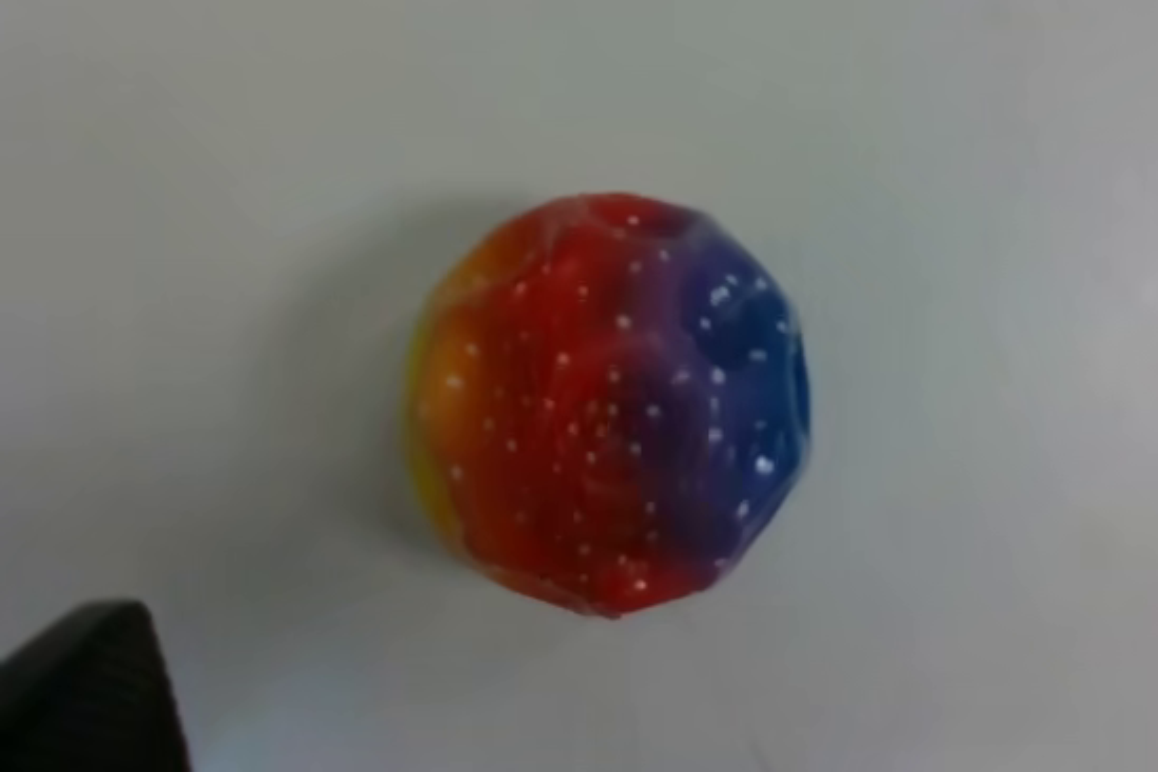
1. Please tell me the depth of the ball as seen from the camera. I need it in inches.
6.4 inches
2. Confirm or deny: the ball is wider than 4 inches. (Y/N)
N
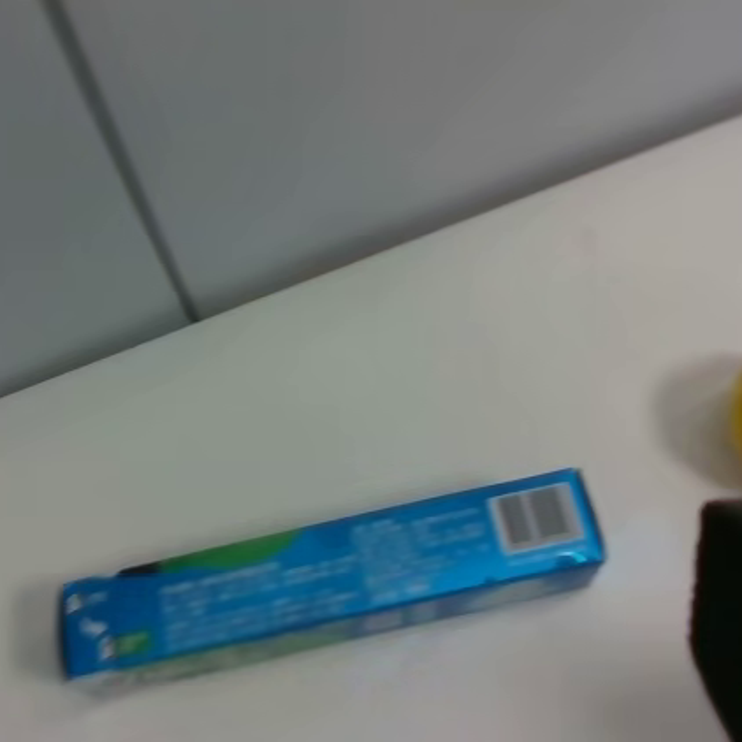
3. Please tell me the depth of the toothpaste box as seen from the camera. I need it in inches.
17.8 inches
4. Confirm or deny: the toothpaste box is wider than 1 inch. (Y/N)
Y
